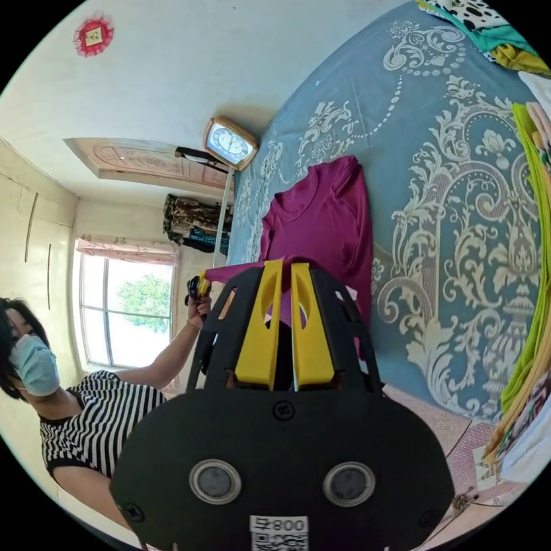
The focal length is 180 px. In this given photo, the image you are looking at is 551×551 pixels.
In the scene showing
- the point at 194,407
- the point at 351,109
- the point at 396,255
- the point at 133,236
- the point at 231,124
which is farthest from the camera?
the point at 133,236

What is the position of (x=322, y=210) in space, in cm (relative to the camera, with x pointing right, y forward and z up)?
(12.2, 45.3, 17.0)

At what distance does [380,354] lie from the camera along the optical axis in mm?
267

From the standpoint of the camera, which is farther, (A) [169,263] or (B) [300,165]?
(A) [169,263]

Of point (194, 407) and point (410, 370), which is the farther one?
point (410, 370)

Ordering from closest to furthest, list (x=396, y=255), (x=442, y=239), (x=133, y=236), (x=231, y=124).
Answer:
(x=442, y=239)
(x=396, y=255)
(x=231, y=124)
(x=133, y=236)

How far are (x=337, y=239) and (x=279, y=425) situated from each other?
1.297ft

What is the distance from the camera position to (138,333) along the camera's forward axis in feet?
10.967

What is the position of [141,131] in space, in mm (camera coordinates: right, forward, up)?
(-1123, 998, 1155)

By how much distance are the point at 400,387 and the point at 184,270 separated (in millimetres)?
3820

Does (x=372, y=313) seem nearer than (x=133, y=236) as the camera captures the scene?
Yes

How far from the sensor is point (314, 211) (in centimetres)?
48.6

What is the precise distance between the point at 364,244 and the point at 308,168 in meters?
0.307

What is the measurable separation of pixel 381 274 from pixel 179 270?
376.6 centimetres

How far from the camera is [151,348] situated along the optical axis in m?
3.477

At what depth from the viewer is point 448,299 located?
0.180m

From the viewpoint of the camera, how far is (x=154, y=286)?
11.025ft

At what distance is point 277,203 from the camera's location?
0.688 m

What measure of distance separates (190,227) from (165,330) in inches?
95.92

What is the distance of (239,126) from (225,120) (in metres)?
0.119

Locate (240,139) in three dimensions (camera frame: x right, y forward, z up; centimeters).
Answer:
(-24.7, 103.5, 90.9)

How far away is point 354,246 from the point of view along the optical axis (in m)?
0.339

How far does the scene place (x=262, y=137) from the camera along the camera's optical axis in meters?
1.011
